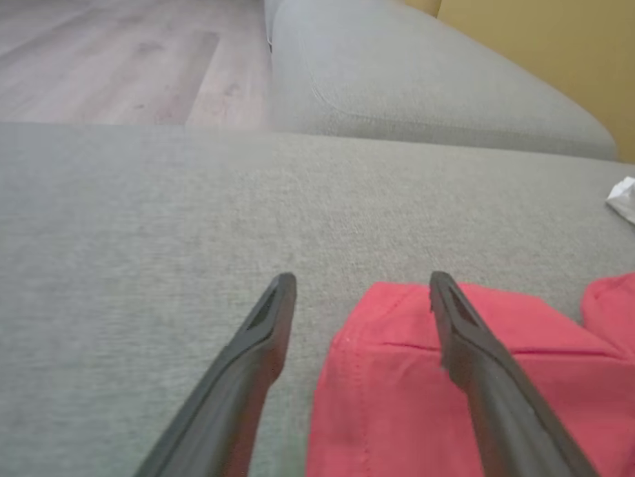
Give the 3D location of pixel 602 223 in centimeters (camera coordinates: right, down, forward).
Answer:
(19.7, -1.1, 20.7)

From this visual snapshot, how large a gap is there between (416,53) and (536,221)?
50.8 cm

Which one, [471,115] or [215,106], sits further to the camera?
[215,106]

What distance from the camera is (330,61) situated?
0.552 metres

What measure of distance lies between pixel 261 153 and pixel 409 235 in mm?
119

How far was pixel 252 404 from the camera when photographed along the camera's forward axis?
0.228 ft

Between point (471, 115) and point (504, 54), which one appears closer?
point (471, 115)

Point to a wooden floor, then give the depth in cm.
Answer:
[58, 55], 138.8 cm

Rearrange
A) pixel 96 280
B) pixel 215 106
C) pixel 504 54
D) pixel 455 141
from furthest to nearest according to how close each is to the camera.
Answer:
pixel 215 106 → pixel 504 54 → pixel 455 141 → pixel 96 280

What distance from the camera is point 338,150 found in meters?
0.256

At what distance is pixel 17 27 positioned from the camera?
63.38 inches

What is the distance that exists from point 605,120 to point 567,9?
0.978ft

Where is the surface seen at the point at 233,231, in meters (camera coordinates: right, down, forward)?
(-0.040, -0.003, 0.169)

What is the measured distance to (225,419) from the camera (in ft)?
0.203

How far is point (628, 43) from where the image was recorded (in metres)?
0.551

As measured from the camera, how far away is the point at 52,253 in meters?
0.150

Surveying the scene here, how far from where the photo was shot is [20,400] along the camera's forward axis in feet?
0.343

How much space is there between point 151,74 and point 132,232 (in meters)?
1.435
